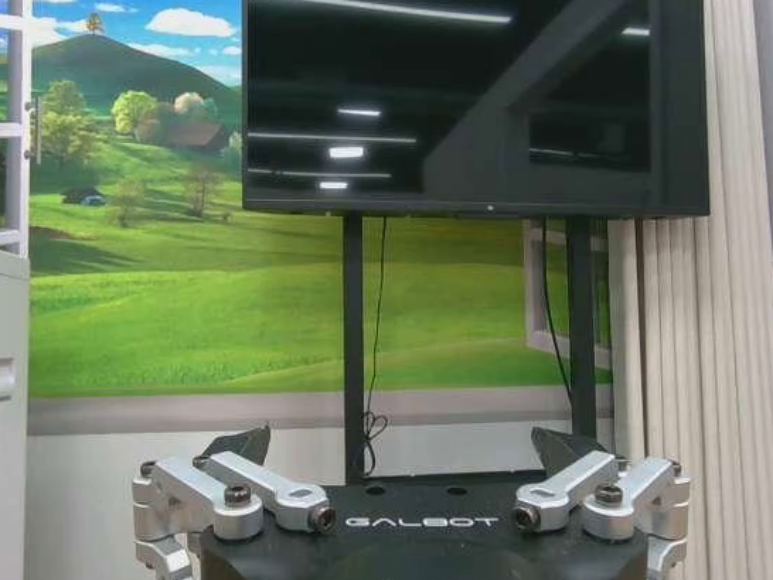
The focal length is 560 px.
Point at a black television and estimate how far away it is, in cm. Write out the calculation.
Pixel: (412, 91)
Edges: (245, 92), (704, 92)
Size in the image = 704 - 245 = 459 px
True size ≈ 94.3 cm
Depth = focal length · true size / size in the image = 560 · 94.3 / 459 = 115.1 cm
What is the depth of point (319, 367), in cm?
129.9
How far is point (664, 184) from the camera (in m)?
1.146
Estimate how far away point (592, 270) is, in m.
1.355
